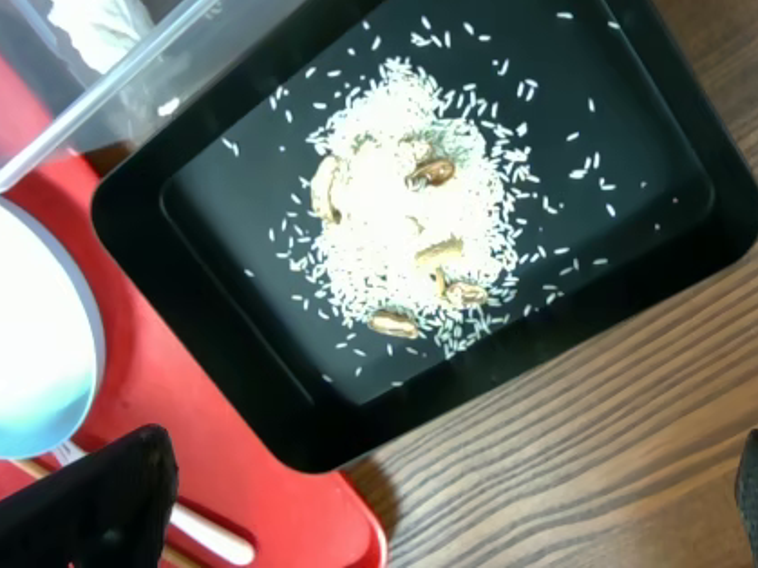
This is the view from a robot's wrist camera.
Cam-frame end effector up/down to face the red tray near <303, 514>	Down
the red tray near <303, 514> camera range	14.6 inches
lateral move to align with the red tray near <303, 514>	Left 3.9 inches
